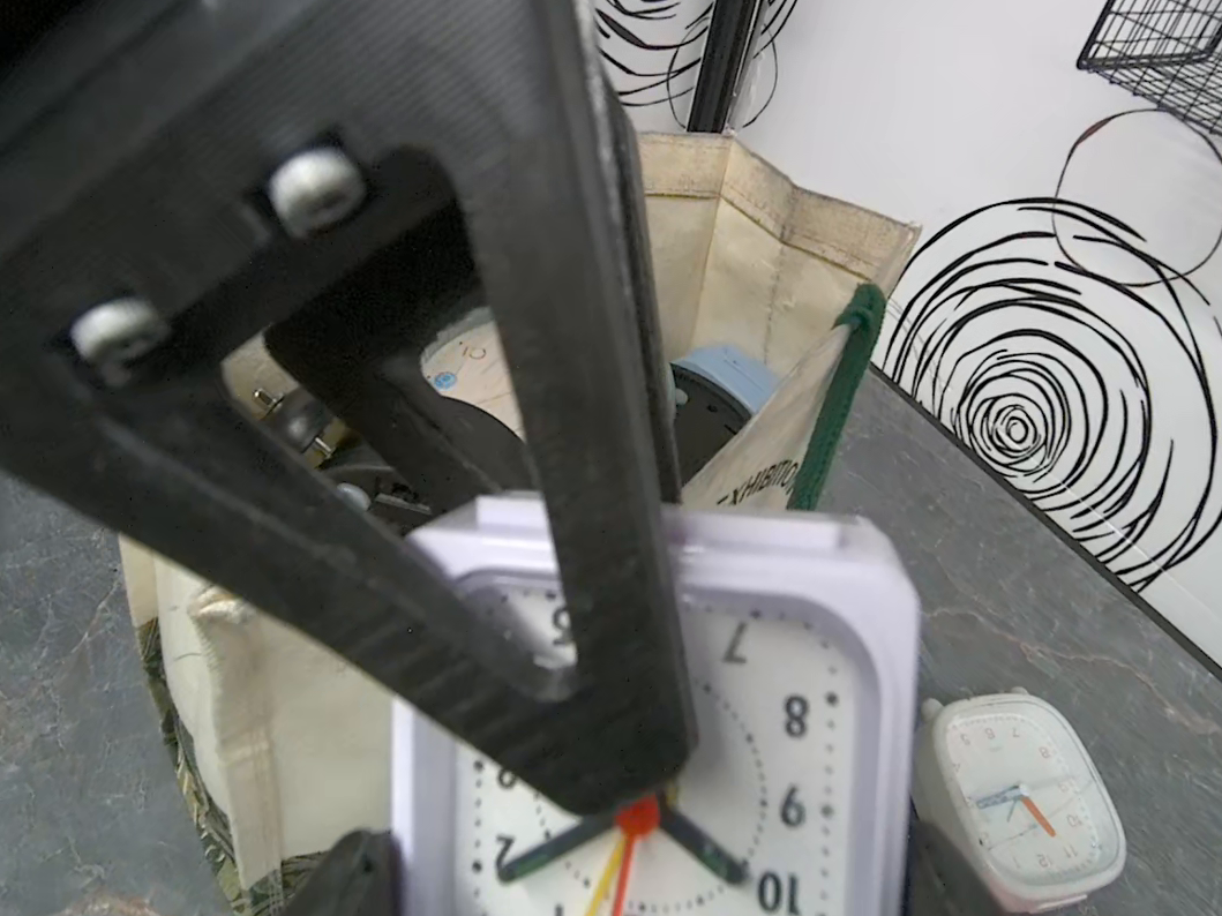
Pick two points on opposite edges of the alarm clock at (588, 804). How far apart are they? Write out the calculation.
Actual size ≈ 6.0 cm
Edge pixels: (391, 793), (909, 824)
Size in the image = √((909 − 391)² + (824 − 793)²) = 519 px
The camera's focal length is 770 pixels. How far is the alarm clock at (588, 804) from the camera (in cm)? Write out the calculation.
Distance from the camera = focal length × actual size ÷ size in the image = 770 × 6.0 ÷ 519 = 8.9 cm
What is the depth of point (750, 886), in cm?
8.9
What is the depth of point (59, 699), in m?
0.37
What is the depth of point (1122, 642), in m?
0.54
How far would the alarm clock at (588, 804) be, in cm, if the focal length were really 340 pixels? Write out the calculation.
Distance from the camera = focal length × actual size ÷ size in the image = 340 × 6.0 ÷ 519 = 3.9 cm
